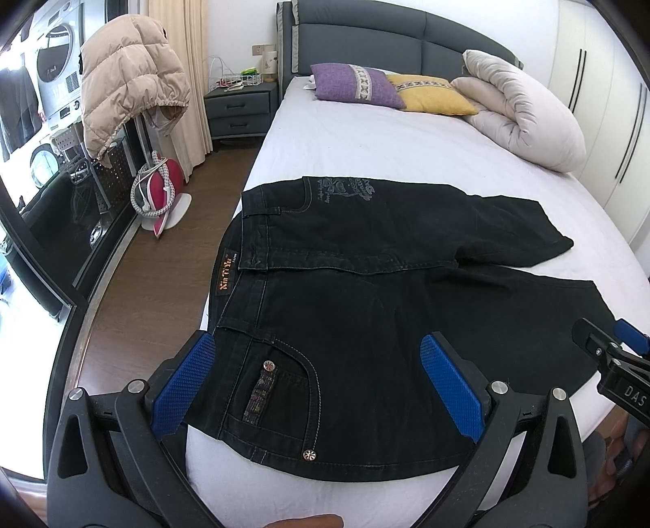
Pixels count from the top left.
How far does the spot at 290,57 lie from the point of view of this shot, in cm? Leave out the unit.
146.8

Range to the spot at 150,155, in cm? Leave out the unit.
108.8

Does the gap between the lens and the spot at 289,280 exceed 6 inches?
Yes

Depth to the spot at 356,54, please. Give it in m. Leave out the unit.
1.443

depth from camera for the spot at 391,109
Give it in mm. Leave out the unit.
1017

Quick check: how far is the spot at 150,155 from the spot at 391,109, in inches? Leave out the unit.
51.7

